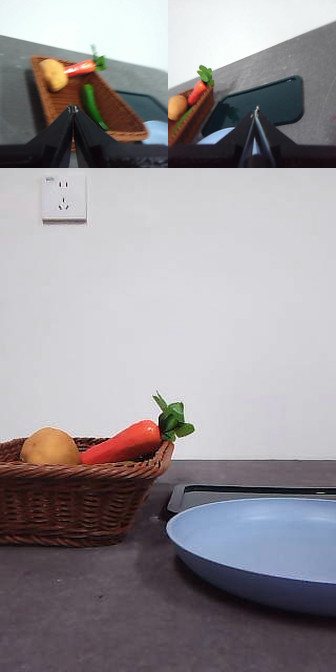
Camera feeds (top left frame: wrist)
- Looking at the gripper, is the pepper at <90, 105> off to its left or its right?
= right
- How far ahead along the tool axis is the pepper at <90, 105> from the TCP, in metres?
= 0.222
